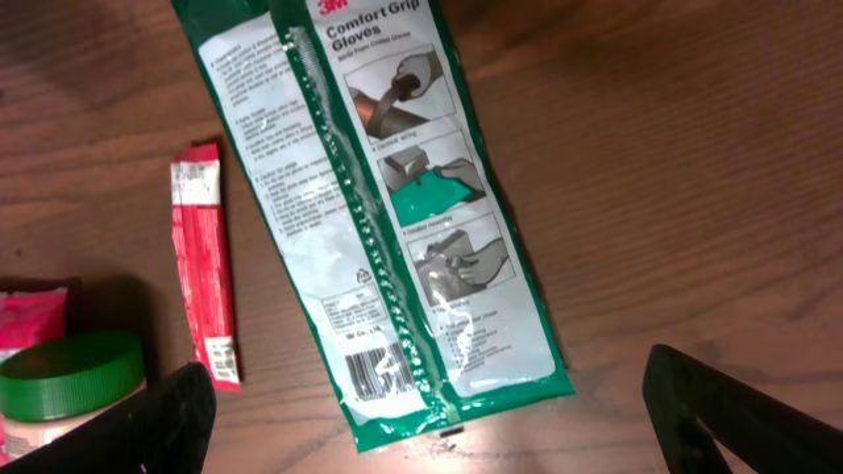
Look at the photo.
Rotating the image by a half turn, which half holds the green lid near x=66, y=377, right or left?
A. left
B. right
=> B
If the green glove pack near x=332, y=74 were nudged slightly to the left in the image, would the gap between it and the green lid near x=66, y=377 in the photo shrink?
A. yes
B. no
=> A
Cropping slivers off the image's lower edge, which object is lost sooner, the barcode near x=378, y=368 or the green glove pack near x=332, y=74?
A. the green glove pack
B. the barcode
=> B
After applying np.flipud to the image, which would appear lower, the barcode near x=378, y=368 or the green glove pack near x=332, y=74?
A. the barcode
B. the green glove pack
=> B
